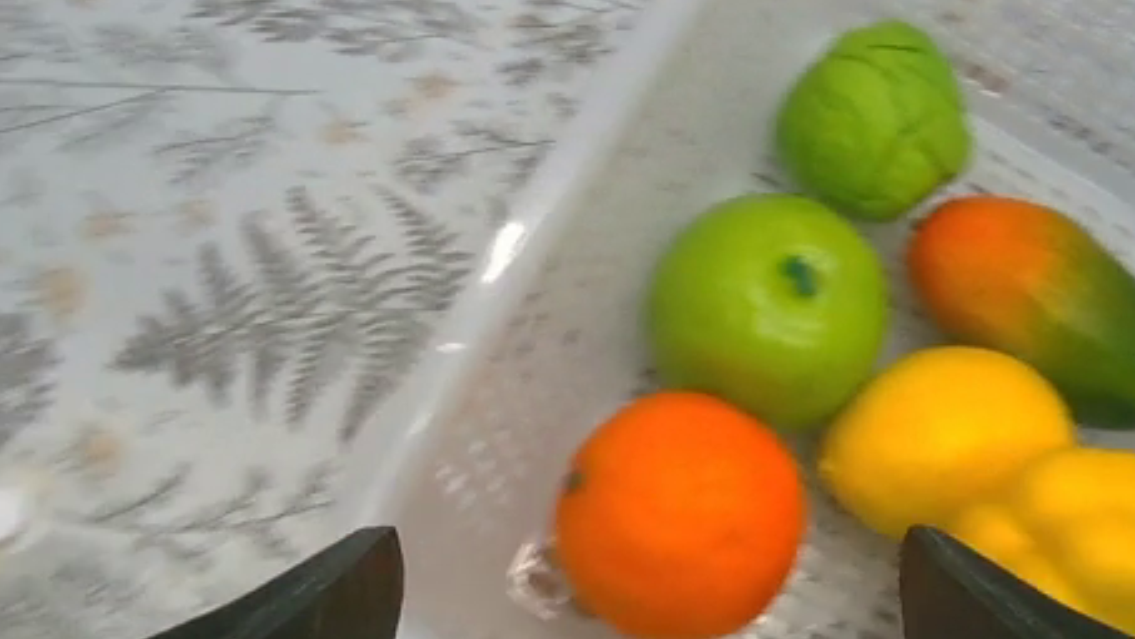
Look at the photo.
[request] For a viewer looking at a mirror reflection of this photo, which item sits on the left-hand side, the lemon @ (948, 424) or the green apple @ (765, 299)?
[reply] the lemon
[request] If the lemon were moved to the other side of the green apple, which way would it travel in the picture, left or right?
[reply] left
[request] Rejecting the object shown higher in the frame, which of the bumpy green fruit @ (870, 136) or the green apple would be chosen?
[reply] the green apple
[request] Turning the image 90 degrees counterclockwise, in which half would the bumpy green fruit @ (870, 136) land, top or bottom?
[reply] top
